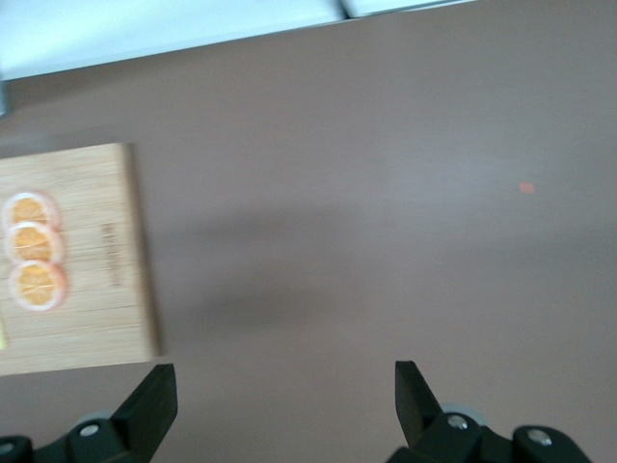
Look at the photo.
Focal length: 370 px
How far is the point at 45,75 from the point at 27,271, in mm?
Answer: My estimate is 219mm.
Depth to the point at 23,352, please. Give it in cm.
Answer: The depth is 41.7cm.
